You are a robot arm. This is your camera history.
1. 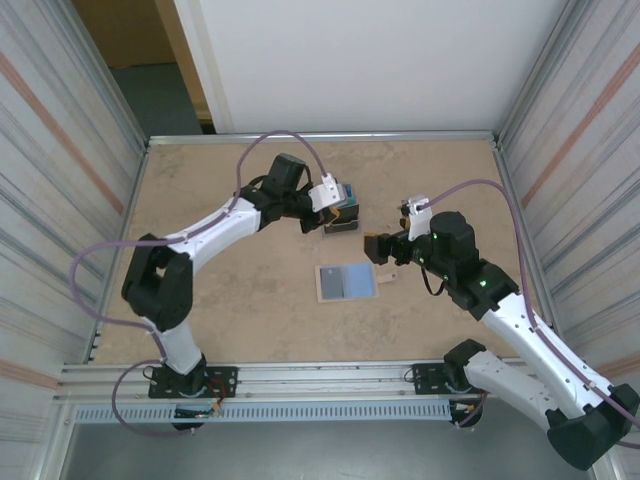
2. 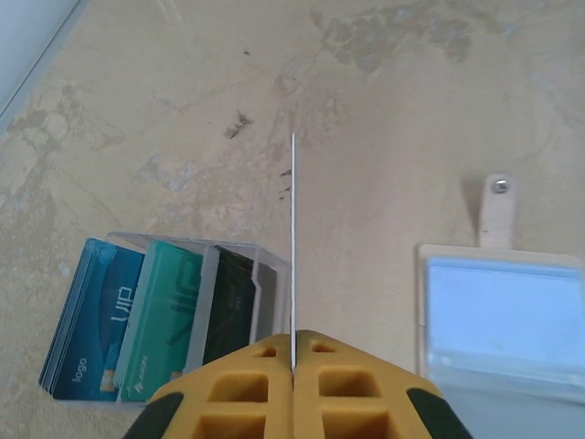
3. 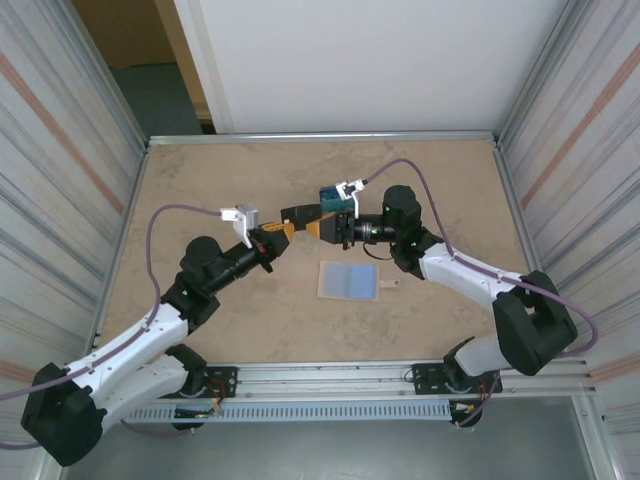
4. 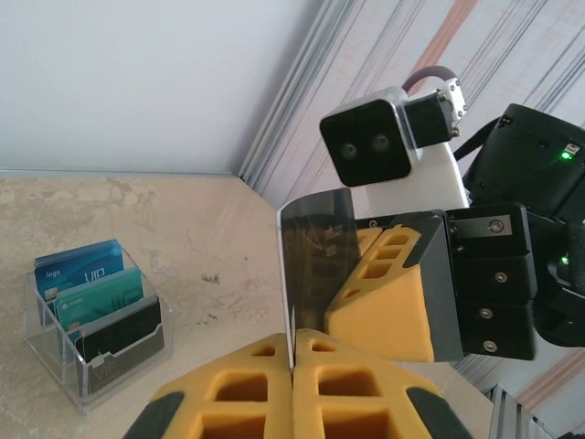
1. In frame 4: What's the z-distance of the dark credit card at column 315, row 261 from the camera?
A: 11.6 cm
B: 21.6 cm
A
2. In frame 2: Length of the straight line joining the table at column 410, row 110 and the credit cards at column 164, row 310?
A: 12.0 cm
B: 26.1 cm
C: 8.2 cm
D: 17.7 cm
B
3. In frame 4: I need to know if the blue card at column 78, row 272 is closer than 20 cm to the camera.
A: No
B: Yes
A
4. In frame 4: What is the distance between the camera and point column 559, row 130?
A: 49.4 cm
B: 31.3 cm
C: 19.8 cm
C
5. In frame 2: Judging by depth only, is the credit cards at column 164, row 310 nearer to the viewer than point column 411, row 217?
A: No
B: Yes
B
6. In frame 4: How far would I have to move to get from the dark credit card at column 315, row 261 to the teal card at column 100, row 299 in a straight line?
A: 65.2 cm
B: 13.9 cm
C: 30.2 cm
C
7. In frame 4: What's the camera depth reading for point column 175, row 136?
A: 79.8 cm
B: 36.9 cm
A
